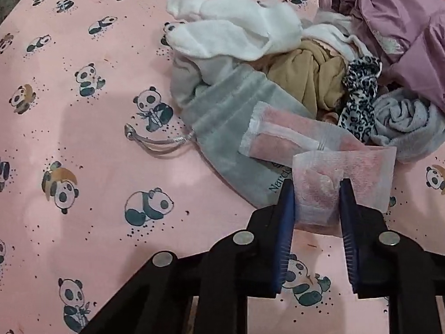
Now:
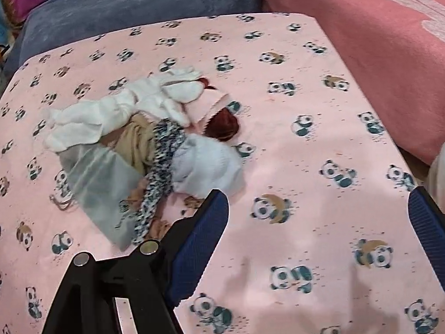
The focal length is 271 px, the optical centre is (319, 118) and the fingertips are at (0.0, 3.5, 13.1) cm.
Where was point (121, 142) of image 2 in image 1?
[284, 70]
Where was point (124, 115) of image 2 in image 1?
[299, 37]
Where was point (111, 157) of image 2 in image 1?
[267, 88]
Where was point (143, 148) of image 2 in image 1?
[323, 86]
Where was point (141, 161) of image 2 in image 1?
[316, 102]
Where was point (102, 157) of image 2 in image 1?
[255, 84]
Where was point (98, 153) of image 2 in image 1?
[248, 77]
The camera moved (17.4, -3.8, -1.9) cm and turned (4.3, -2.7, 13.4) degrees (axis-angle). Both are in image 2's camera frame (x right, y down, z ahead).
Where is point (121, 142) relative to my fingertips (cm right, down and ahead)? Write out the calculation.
Match in image 1: (284, 70)
Lens distortion: too large to triangulate
Depth by eye ≈ 21.5 cm
Right of the camera ≈ -19.6 cm
Down from the camera ≈ 2.3 cm
From the fingertips = (right, down, depth) - fingertips = (-19.6, 2.3, 21.5) - (0.0, 3.5, 13.1) = (-19.6, -1.2, 8.4) cm
Between the fingers? no
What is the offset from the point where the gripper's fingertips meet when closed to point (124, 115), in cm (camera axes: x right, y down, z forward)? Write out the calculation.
Match in image 1: (299, 37)
Lens distortion: too large to triangulate
Depth by eye ≈ 21.6 cm
Right of the camera ≈ -19.1 cm
Down from the camera ≈ -0.3 cm
From the fingertips = (right, down, depth) - fingertips = (-19.1, -0.3, 21.6) - (0.0, 3.5, 13.1) = (-19.1, -3.8, 8.5) cm
Between the fingers? no
